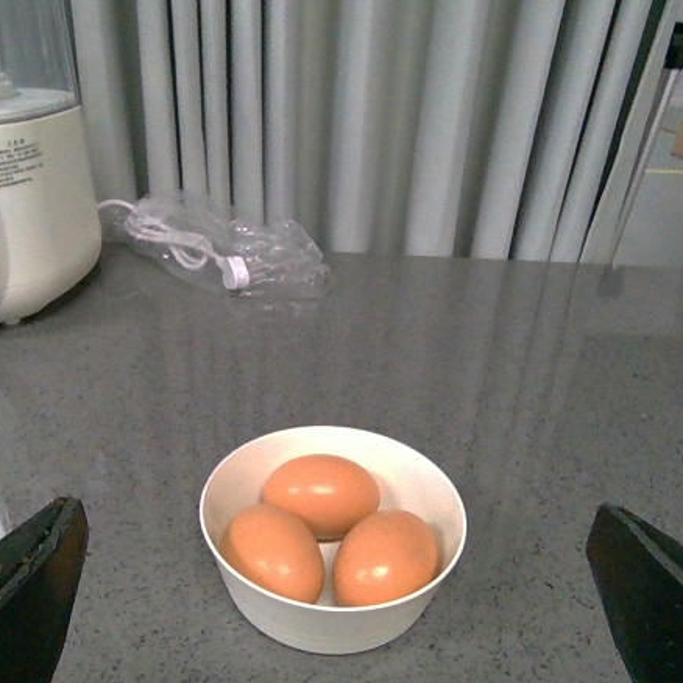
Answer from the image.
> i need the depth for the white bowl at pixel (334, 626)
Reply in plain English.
The white bowl at pixel (334, 626) is at a depth of 244 millimeters.
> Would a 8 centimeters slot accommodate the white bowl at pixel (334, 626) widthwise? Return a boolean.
False
